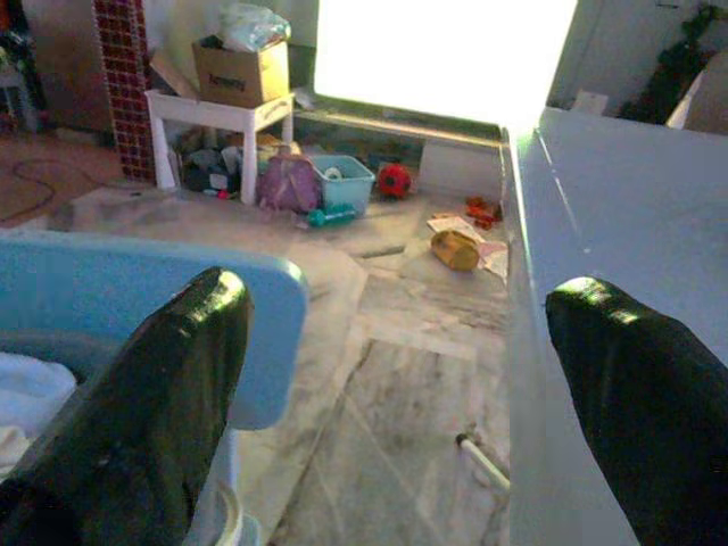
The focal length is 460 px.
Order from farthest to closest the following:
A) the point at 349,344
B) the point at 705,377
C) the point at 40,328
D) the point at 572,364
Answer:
the point at 349,344
the point at 40,328
the point at 572,364
the point at 705,377

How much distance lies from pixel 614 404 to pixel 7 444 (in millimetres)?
305

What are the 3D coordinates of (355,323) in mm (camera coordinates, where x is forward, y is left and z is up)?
(1205, 24, -146)

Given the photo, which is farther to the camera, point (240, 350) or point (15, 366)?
point (15, 366)

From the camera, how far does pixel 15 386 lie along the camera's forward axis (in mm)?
281

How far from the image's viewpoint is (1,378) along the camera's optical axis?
0.280 meters

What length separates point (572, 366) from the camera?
92 mm

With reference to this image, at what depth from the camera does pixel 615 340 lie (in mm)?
79

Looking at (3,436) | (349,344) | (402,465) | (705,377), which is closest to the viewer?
(705,377)

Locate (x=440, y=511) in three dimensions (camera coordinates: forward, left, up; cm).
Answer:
(81.2, -13.4, -43.2)

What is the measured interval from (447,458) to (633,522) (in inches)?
35.07

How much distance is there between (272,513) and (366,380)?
1.142 ft

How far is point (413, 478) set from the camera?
0.854 meters

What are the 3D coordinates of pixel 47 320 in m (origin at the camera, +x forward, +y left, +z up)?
(0.335, 0.232, -0.038)

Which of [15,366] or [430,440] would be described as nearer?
[15,366]

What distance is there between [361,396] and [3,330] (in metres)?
0.752

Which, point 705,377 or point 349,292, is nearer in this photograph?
point 705,377

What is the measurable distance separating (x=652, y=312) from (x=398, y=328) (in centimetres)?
113.8

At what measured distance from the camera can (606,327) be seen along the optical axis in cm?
8.2

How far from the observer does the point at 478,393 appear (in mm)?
1041

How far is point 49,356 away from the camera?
0.317 m

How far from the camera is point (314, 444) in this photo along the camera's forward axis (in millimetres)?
888

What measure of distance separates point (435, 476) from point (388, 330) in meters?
0.409
